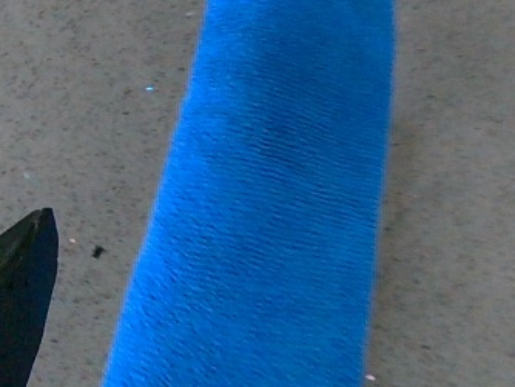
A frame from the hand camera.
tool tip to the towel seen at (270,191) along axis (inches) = 4.7
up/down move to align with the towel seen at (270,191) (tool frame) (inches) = down by 3.3
